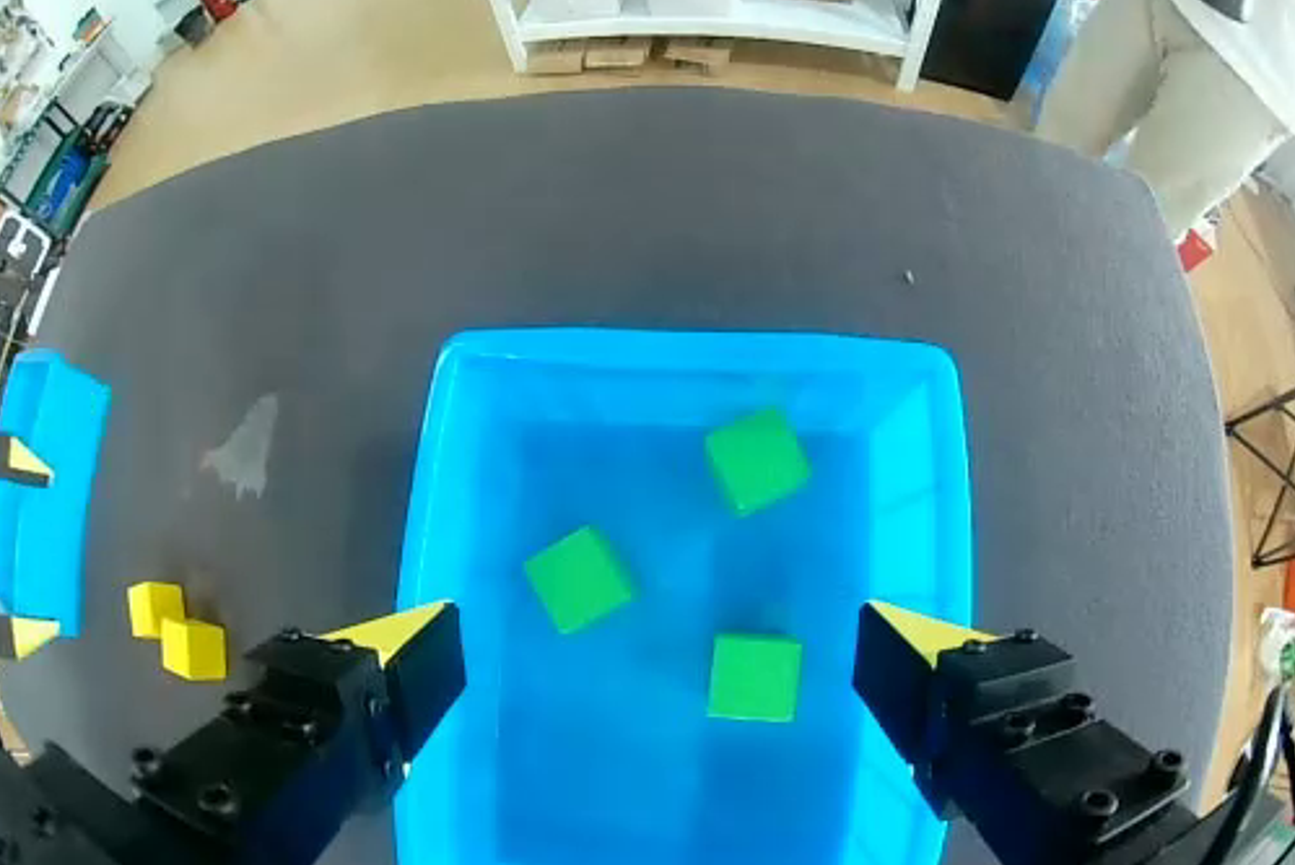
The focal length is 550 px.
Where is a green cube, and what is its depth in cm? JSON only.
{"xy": [577, 577], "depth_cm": 19.0}
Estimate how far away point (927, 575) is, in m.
0.155
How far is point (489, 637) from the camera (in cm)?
20.0
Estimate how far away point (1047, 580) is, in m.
0.201
